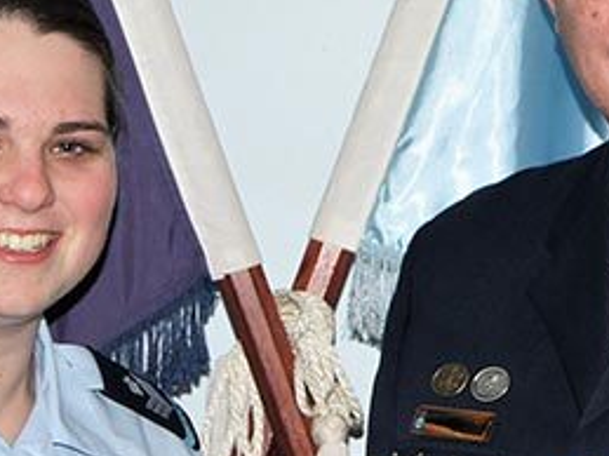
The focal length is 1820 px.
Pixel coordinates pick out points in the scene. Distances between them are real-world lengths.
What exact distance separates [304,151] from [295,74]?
133mm

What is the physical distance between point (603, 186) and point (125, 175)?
0.94 m

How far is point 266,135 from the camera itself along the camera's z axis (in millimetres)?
3101

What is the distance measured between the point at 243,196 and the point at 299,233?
0.38 ft

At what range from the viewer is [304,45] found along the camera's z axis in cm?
310

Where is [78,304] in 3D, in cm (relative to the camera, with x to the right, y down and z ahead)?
(-34, 12, 277)

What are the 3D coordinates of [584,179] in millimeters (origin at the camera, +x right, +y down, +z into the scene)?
(330, -57, 2142)

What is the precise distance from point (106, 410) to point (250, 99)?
0.95 metres

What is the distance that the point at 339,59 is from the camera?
3.09 m

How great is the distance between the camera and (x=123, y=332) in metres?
2.77

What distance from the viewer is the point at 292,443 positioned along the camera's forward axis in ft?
9.02

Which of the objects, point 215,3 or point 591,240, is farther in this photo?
point 215,3

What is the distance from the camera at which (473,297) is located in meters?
2.11

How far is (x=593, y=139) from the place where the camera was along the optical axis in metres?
2.78

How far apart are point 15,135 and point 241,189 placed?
3.48 ft

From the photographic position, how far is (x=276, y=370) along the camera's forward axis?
9.00 feet

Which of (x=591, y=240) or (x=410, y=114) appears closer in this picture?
(x=591, y=240)

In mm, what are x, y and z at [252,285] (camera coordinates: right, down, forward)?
(-78, 87, 2740)

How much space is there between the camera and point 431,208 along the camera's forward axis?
278 cm

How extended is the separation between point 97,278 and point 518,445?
1.02 meters

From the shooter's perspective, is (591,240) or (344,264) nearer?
(591,240)
